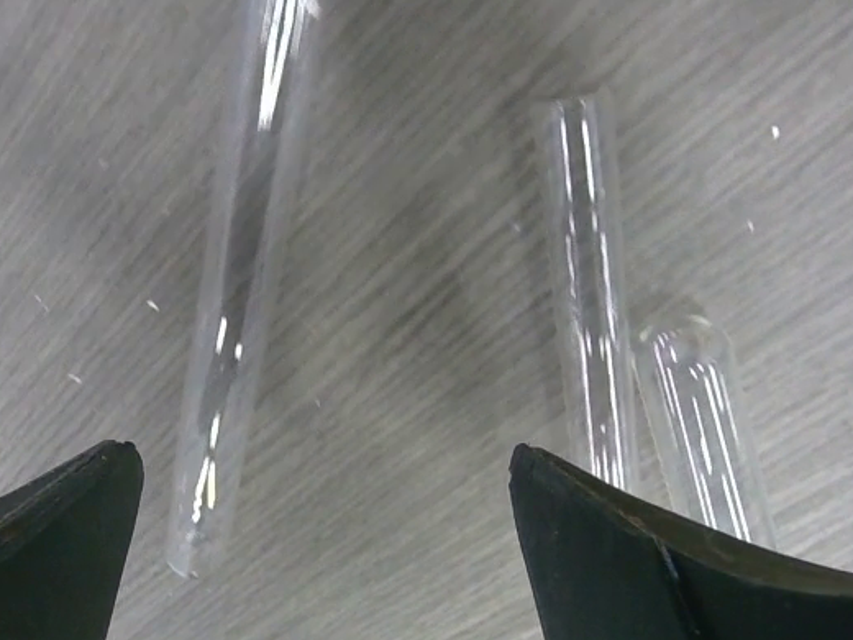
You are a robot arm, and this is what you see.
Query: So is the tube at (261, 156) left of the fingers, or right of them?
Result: Left
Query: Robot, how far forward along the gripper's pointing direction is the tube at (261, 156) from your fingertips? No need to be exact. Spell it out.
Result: Five centimetres
